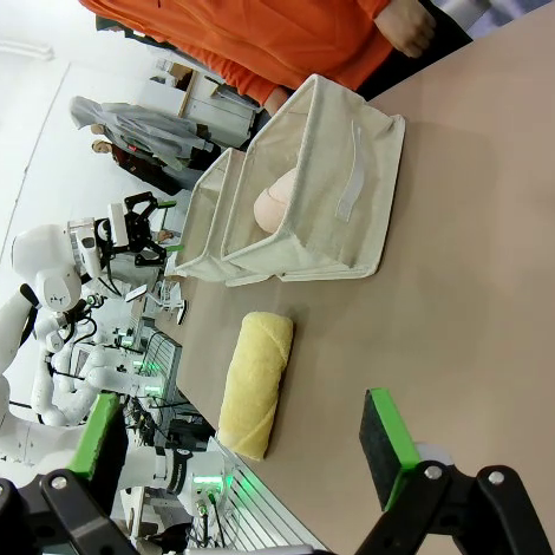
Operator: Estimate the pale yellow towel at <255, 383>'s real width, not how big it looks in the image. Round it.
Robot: I'd put it at 3in.
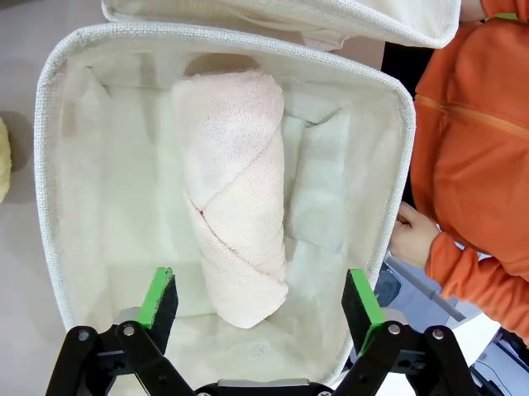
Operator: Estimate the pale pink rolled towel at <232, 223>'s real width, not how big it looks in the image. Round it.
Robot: I'd put it at 3in.
